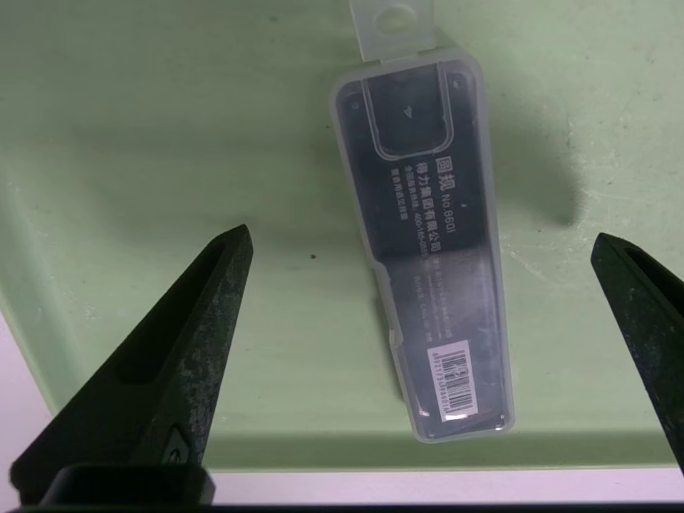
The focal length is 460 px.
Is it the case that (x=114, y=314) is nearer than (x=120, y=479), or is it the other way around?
(x=120, y=479)

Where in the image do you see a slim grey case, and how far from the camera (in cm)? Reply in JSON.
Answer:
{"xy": [432, 271], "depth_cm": 12.5}

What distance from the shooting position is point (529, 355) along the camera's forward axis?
0.157m

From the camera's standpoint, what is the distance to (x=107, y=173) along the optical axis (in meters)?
0.131

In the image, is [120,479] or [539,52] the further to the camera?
[539,52]

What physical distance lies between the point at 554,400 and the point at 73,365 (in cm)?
17.4

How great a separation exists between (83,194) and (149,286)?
0.106ft

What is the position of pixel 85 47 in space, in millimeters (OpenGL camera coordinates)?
(-61, 50, -115)

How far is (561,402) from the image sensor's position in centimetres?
16.8

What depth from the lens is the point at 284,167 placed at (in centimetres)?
12.7

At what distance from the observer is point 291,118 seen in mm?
121

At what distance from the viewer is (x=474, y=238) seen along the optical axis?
0.394 feet

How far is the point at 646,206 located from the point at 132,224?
15.1 centimetres

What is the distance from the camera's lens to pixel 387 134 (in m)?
0.107

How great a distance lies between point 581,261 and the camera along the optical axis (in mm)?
137

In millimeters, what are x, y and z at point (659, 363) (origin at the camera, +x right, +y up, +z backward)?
(65, -22, -87)

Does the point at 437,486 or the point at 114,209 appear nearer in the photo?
the point at 114,209

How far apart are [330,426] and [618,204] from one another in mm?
129
